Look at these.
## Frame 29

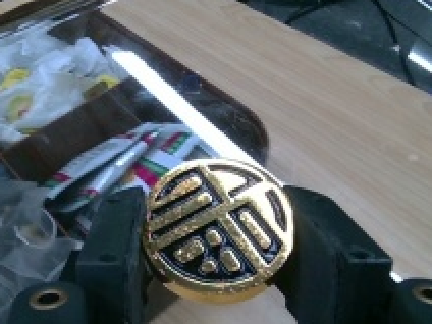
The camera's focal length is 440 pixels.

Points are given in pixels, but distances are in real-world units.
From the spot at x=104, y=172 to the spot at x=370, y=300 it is 0.206 meters.
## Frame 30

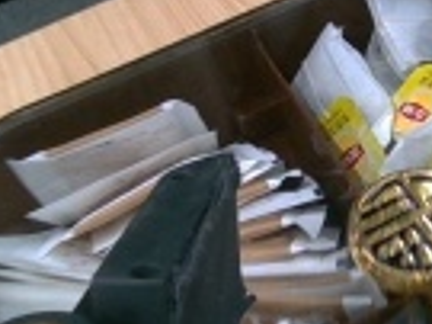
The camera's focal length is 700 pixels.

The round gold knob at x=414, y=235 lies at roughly 0.160 meters from the camera.
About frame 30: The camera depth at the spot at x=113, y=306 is 0.074 meters.
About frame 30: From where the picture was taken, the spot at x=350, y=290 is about 0.189 meters away.
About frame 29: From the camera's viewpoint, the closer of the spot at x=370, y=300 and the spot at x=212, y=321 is the spot at x=370, y=300.
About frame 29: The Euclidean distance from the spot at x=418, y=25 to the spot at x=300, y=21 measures 0.390 meters.
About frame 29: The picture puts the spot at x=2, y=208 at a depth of 0.232 meters.
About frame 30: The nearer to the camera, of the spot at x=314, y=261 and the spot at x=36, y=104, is the spot at x=314, y=261.
